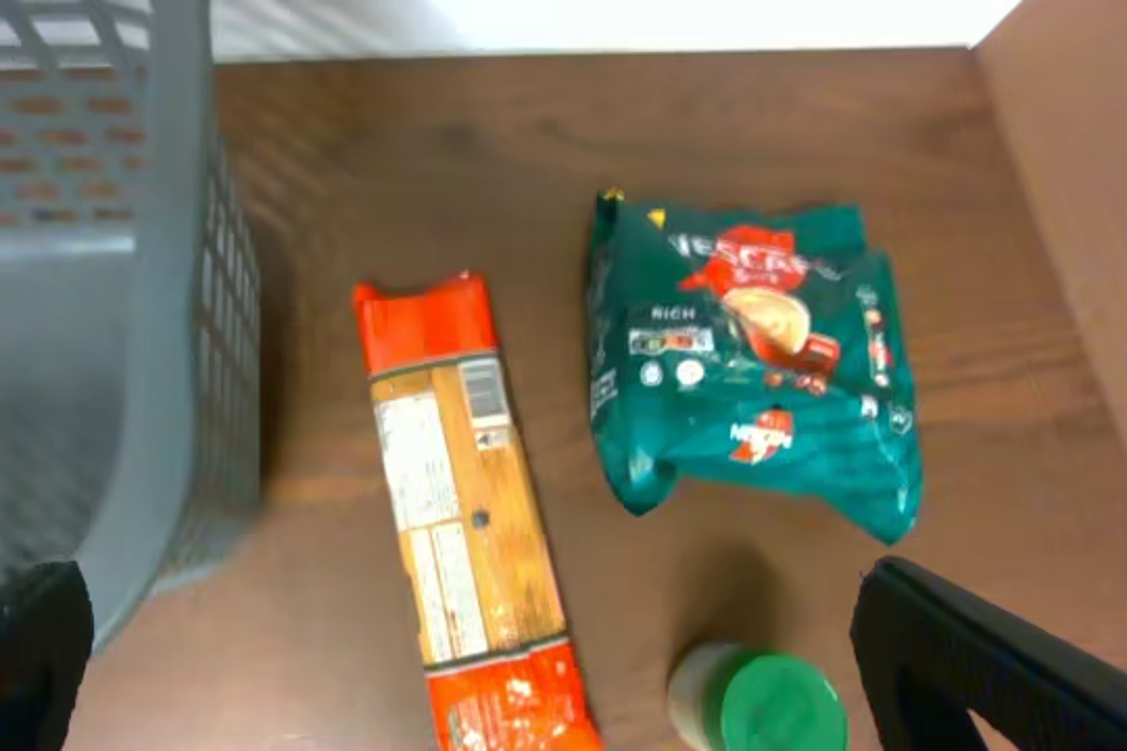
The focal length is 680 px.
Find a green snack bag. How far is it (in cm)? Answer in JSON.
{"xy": [748, 355], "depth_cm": 38.3}
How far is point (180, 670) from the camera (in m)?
0.400
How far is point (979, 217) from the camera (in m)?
0.532
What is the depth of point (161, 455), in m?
0.165
